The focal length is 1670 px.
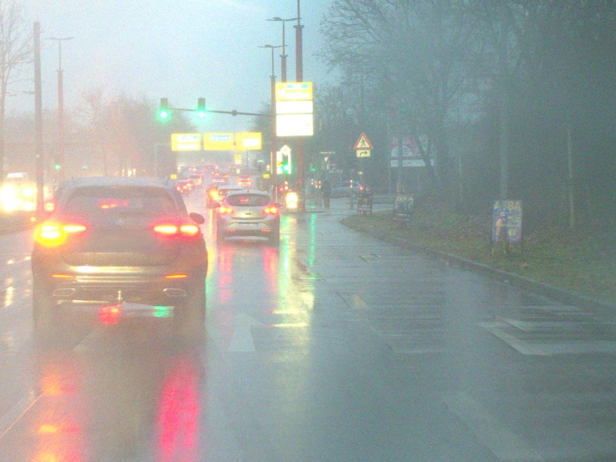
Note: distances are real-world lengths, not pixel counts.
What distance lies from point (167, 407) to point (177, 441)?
1.17 feet

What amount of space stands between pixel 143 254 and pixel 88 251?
0.55 metres

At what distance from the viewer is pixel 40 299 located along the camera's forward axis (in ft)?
55.0

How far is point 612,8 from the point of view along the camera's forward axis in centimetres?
3848

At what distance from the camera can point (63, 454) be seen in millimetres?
16814

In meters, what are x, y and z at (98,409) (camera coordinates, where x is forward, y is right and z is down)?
(16.85, -2.12, 1.79)

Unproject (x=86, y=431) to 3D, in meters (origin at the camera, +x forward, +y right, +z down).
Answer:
(16.77, -2.23, 2.00)

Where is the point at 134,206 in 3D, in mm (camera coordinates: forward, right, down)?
(16979, -1766, -245)

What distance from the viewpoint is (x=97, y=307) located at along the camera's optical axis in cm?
1696

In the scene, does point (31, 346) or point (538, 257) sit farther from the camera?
point (538, 257)

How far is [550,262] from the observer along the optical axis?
102 ft

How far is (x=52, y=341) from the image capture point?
16683mm

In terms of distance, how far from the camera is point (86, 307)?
16920 millimetres

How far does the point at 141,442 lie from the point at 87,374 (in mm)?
882

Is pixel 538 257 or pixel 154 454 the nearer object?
pixel 154 454

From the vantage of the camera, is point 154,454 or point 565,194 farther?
point 565,194

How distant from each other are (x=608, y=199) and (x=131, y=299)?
29.2 m

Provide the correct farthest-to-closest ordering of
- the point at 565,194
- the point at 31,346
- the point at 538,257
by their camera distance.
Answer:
the point at 565,194
the point at 538,257
the point at 31,346

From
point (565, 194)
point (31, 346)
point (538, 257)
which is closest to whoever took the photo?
point (31, 346)

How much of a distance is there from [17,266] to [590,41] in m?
24.7

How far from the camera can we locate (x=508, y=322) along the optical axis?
34.0m

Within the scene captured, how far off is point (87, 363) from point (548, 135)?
35.0 m

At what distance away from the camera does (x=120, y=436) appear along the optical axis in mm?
16868
